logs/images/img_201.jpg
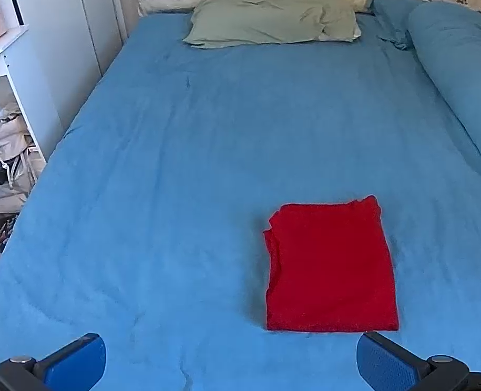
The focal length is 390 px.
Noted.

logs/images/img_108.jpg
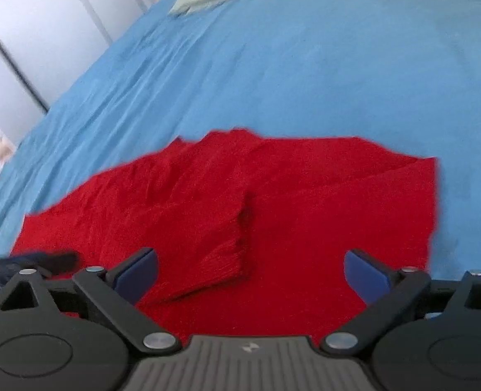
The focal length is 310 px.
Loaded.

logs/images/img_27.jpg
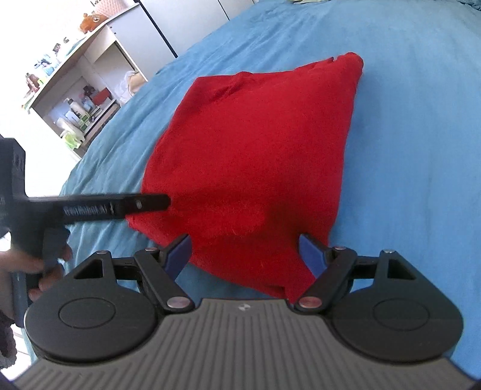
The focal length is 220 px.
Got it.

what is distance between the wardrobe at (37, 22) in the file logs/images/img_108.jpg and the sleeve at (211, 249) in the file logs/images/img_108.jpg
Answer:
1.174 m
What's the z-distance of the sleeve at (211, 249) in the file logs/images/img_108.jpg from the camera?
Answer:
0.221 m
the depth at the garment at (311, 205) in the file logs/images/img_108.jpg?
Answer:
0.214 m
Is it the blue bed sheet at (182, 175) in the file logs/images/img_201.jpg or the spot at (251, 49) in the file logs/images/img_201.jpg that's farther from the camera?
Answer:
the spot at (251, 49) in the file logs/images/img_201.jpg
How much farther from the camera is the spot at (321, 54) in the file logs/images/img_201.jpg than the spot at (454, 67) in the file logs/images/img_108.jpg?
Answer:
1.099 m
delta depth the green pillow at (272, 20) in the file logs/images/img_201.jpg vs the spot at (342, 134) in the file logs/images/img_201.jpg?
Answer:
0.412 m
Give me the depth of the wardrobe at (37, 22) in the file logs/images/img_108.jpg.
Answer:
0.835 m
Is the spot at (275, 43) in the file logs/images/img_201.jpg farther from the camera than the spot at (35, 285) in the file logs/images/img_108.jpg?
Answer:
yes
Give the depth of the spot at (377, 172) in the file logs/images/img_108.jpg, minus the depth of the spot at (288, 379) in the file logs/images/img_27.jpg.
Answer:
0.176 m
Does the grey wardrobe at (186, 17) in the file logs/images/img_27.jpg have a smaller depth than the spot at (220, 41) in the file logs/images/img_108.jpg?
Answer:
no
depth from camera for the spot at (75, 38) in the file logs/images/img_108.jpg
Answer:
0.991 m
